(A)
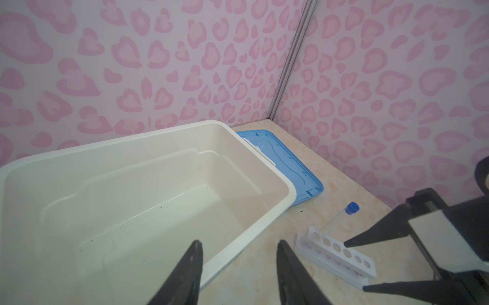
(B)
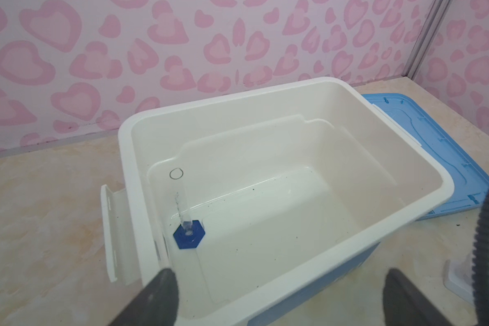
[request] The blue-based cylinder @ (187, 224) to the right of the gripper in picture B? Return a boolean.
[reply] False
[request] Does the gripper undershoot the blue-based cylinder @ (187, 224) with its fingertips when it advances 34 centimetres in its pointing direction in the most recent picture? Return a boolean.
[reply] False
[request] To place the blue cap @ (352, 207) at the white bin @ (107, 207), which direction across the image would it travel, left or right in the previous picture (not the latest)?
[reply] Left.
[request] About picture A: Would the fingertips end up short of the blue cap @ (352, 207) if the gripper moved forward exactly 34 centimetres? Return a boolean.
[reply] False
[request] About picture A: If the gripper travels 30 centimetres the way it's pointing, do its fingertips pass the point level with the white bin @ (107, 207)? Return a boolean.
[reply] True
